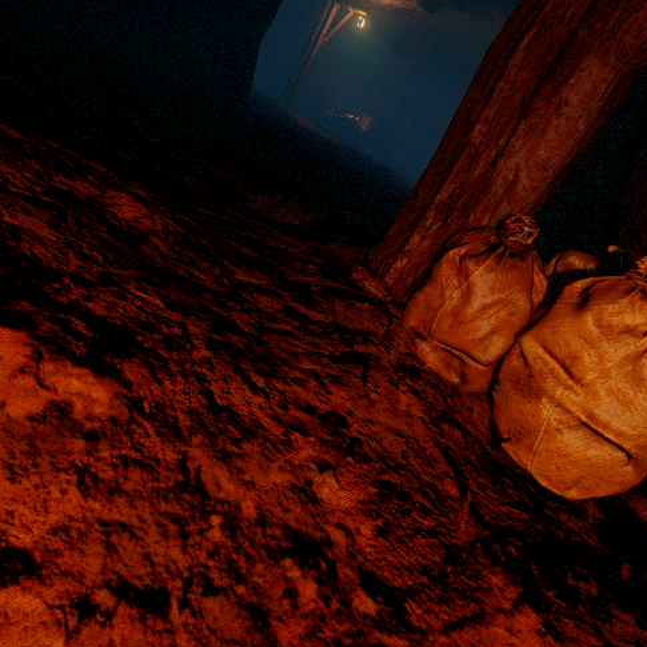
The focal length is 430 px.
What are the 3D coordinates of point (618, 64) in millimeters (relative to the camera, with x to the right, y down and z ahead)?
(1064, -933, 1420)

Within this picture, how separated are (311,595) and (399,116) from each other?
29494 millimetres

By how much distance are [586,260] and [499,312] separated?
61 centimetres

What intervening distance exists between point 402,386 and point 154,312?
765 millimetres

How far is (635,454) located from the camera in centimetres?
120

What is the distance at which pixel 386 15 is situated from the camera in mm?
15444

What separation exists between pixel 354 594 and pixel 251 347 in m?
0.59

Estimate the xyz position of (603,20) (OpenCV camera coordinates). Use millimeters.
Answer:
(1018, -1098, 1417)

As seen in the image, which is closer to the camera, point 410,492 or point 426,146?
point 410,492

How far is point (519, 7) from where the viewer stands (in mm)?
1512

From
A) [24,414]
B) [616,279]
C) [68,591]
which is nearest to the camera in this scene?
[68,591]

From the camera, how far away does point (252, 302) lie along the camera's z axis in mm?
1408

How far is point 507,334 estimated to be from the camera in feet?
4.67

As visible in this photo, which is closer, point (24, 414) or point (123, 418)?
point (24, 414)

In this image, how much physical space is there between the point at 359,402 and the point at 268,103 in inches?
486

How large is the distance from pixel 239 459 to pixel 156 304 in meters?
0.43

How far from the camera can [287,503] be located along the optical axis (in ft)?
2.77

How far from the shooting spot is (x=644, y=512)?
1497 mm

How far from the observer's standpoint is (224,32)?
18.4 ft

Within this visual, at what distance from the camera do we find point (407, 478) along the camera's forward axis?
1.07 meters

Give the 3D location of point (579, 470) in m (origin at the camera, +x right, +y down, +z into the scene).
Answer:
(0.71, 0.40, 1.20)

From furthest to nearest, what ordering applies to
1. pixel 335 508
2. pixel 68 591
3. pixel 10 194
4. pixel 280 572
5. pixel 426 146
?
1. pixel 426 146
2. pixel 10 194
3. pixel 335 508
4. pixel 280 572
5. pixel 68 591

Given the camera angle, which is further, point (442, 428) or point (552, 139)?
point (552, 139)
